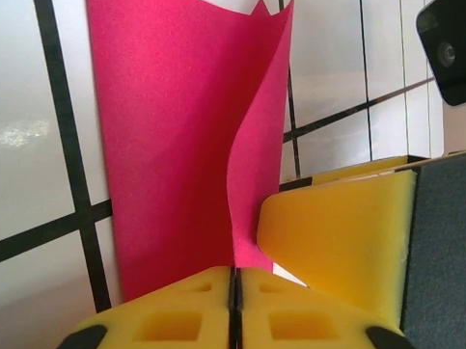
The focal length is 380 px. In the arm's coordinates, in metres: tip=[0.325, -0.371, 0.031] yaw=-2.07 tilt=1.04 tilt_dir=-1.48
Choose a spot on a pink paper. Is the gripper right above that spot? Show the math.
Pink paper: at (192, 71)
Going straight down, the gripper lands at: (236, 284)
Offset right in the picture ≈ 0.004 m
Offset up in the picture ≈ 0.056 m
Picture right, in the arm's axes = (cos(yaw), sin(yaw)) = (cos(-2.07), sin(-2.07)) = (-0.479, -0.878)
Picture up, in the arm's axes = (-sin(yaw), cos(yaw)) = (0.878, -0.479)
Move = offset right × picture right + offset up × picture up = 0.004 × (-0.479, -0.878) + 0.056 × (0.878, -0.479) = (0.047, -0.030) m
Target = tip + move = (0.325, -0.371) + (0.047, -0.030) = (0.372, -0.401) m
Distance to move = √(0.047² + (-0.030)²) = 0.056 m
Lined up (within 0.02 m)? 0.056 ≥ 0.02, so no
